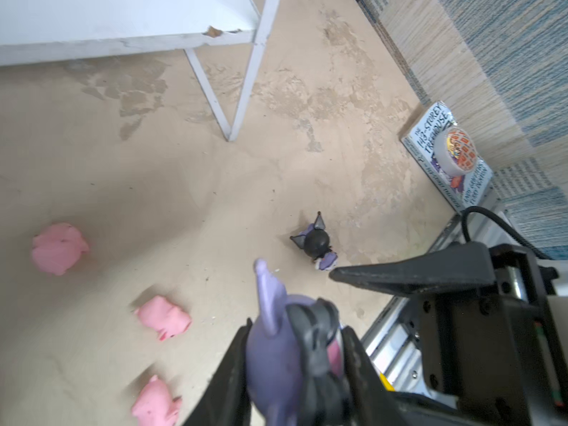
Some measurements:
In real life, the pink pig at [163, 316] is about 4.1 cm long.
